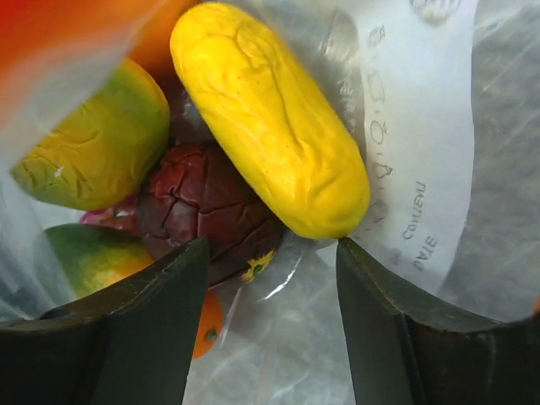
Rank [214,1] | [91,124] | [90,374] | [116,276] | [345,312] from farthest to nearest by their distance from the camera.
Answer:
[214,1], [116,276], [91,124], [345,312], [90,374]

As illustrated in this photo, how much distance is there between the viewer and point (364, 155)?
16.8 centimetres

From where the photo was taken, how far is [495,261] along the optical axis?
0.140 metres

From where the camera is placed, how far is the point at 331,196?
13.2 centimetres

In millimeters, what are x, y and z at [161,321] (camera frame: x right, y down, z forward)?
(-28, 30, 98)

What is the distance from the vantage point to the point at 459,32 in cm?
14.0

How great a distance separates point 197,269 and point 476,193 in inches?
4.25

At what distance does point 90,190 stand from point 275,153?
83 mm

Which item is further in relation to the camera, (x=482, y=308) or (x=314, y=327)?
(x=314, y=327)

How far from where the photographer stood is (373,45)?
0.160 metres

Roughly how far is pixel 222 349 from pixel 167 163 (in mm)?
125

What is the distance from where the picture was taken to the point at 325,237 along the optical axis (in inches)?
5.57

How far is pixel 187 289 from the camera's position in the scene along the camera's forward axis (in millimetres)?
123

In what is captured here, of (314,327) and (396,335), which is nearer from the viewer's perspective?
(396,335)

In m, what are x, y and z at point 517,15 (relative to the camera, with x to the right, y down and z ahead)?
(0.087, -0.066, 0.129)

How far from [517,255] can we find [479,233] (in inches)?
0.58

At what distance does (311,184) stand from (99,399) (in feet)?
0.284

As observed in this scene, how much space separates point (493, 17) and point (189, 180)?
13.2 centimetres

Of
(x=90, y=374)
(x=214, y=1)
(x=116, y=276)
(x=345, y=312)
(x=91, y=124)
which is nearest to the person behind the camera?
(x=90, y=374)

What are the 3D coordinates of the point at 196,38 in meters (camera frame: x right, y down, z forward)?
(-0.028, -0.064, 0.147)

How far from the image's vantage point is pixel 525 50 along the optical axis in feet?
0.421

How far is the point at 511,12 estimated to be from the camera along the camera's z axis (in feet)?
0.426

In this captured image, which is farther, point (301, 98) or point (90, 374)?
point (301, 98)
